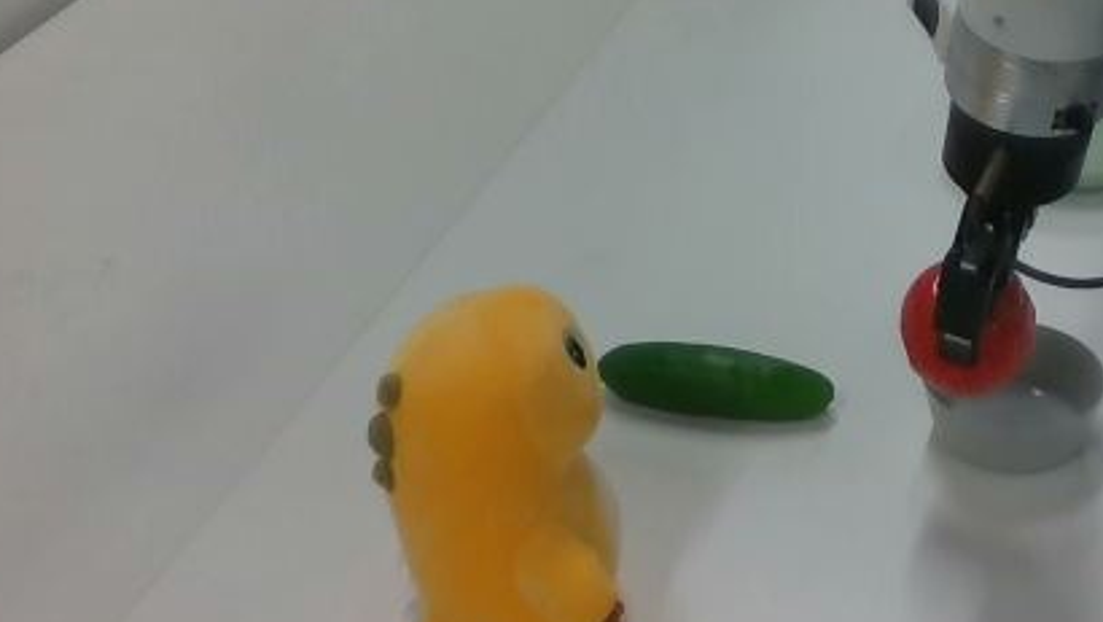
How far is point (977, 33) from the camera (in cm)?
79.7
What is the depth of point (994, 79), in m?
0.802
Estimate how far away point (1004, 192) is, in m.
0.854
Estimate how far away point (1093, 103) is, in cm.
80.9
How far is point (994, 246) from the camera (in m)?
0.875
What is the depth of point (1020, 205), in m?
0.859
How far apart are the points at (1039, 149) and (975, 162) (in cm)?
3.6
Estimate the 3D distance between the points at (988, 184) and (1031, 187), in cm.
2.2
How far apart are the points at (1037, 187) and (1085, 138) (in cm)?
3.4
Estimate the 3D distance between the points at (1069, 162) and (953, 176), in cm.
6.1
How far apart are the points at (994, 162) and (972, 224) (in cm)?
4.3
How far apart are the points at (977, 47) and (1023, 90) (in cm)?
3.1
